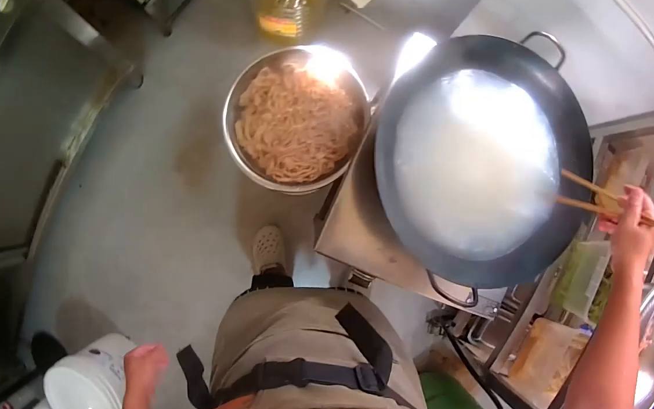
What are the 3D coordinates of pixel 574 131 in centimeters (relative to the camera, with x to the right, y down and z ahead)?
(45.3, -13.4, 53.5)

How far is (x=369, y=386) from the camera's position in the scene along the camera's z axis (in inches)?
12.85

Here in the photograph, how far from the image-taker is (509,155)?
601mm

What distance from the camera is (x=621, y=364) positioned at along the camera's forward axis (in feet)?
0.98

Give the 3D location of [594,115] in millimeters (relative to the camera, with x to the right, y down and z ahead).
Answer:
(836, -278, 874)

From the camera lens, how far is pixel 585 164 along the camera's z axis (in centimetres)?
53.4

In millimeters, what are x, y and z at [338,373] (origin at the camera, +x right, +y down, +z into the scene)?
(6, 173, 339)

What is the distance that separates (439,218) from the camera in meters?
0.60

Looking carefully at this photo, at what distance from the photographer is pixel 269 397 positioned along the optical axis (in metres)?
0.29

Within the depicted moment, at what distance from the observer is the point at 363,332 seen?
0.40m

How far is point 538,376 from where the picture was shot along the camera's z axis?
0.79 m

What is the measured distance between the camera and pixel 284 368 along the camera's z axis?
13.54 inches
